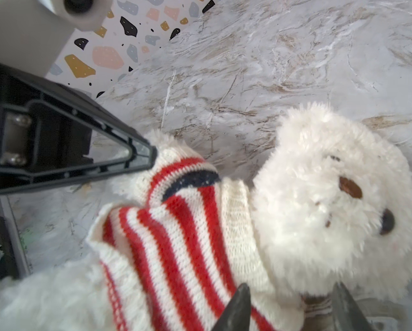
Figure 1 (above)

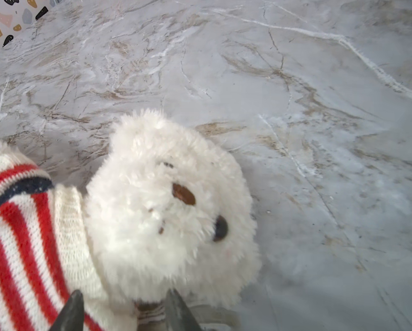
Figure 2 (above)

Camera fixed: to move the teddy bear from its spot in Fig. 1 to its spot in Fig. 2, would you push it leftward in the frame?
yes
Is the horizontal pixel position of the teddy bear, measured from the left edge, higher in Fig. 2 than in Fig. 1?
no
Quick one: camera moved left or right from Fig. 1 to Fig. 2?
right
